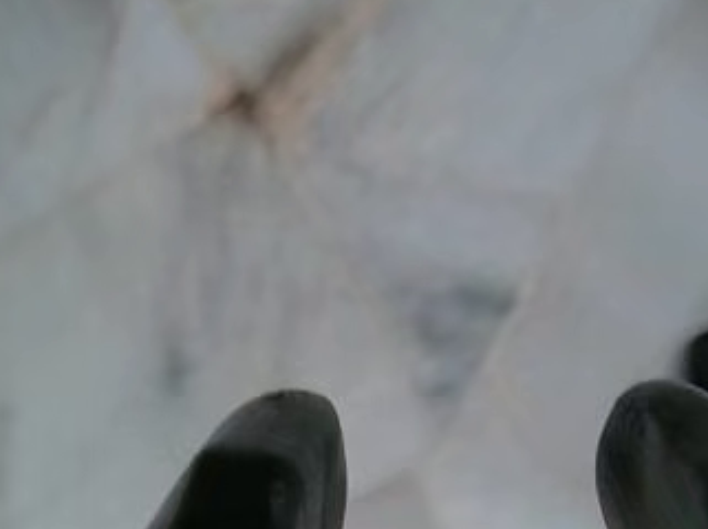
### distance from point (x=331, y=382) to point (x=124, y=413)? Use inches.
~7.1 inches

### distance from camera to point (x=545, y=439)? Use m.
0.629 meters from the camera.

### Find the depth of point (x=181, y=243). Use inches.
28.4 inches, roughly.

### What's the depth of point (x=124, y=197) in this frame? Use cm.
I'd say 74.8 centimeters.

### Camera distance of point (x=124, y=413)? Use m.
It's 0.726 meters away.

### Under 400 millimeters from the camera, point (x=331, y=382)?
no

